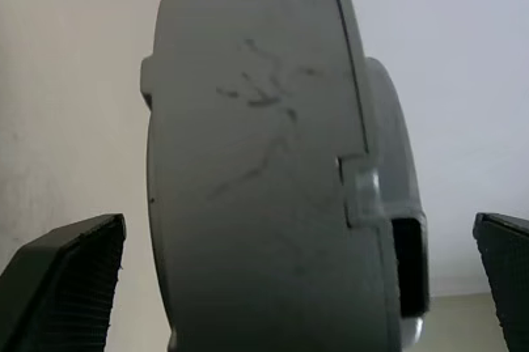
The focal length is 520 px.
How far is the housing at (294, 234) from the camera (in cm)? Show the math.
True span ~ 4.1 cm
Endpoints: (155, 255), (423, 216)
Span in the image = sqrt((423 - 155)**2 + (255 - 216)**2) = 271 px
Depth = focal length * true span / span in the image = 520 * 4.1 / 271 = 7.9 cm
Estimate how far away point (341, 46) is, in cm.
7.9
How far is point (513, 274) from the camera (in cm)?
8.8
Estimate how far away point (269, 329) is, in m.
0.070
